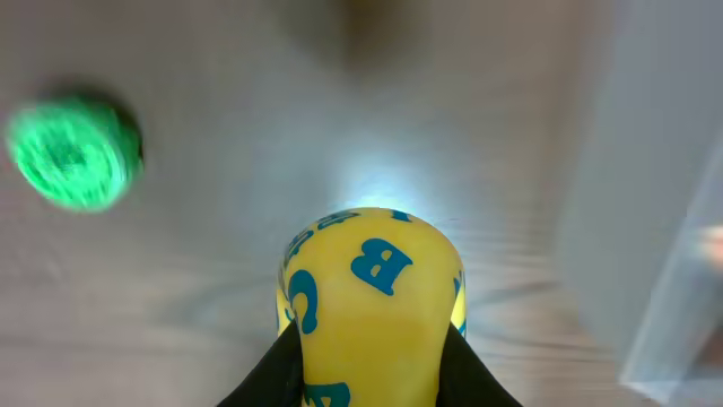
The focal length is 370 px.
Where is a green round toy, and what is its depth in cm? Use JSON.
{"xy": [73, 145], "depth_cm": 18.1}
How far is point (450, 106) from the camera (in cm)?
20.6
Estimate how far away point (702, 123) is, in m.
0.216
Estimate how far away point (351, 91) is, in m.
0.200
